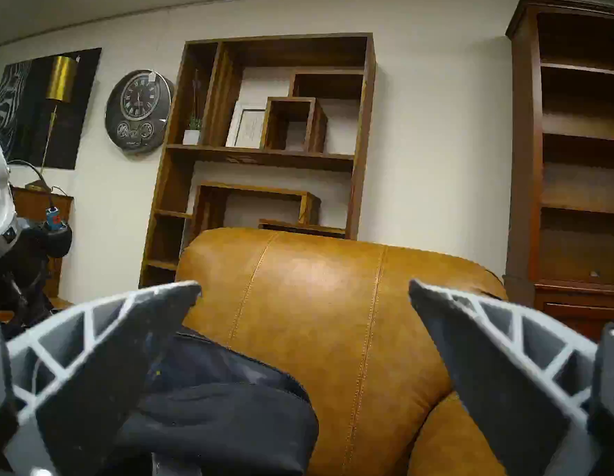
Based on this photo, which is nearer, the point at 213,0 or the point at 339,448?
the point at 339,448

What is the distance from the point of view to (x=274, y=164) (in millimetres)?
1908

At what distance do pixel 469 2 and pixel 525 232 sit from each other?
53.50 inches

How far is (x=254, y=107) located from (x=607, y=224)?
2.027 m

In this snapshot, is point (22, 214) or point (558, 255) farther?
point (22, 214)

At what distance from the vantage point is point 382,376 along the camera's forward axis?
650 millimetres

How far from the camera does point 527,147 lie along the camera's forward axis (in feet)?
4.530

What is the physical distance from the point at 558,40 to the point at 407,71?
806mm

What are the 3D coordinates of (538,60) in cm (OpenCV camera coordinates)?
(103.4, -76.5, 129.5)

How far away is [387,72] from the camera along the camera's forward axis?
1.790 m

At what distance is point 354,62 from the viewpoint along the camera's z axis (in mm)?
1798

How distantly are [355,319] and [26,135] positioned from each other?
334.9 cm

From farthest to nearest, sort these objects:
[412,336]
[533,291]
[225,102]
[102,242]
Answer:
[102,242], [225,102], [533,291], [412,336]

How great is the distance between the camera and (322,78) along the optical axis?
1668 mm

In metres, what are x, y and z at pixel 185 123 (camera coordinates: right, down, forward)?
(-0.732, -0.675, 1.918)

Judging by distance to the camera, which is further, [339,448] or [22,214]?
[22,214]

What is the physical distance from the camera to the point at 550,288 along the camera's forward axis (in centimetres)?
120.4

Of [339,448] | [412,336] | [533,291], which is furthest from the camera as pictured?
[533,291]

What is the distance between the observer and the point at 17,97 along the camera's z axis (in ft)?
8.747

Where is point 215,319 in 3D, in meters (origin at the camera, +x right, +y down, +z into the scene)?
(-0.208, 0.186, 0.771)

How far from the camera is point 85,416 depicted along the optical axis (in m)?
0.069

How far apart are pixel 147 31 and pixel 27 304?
106.29 inches

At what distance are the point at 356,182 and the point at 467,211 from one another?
0.590 m
